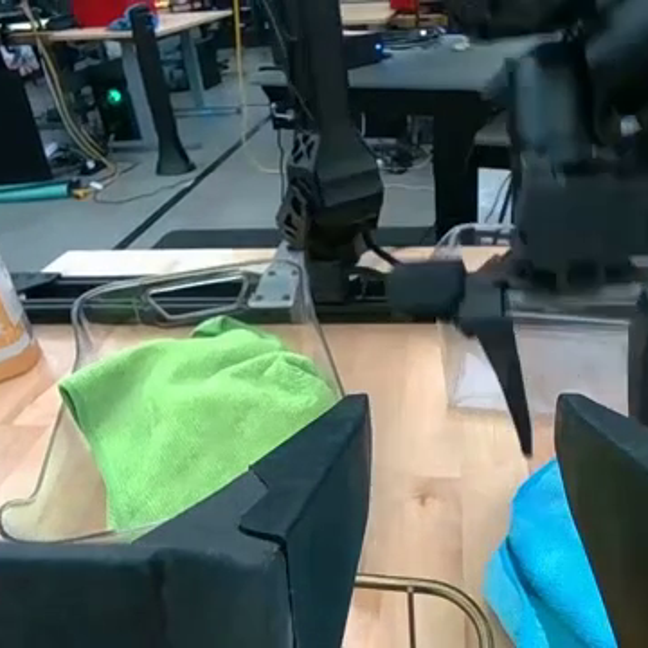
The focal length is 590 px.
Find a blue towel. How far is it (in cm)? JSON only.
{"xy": [542, 594], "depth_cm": 29.9}
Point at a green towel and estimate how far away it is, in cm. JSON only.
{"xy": [191, 404], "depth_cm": 34.3}
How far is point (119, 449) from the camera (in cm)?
34.9
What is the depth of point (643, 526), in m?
0.074
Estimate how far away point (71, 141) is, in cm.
416.0
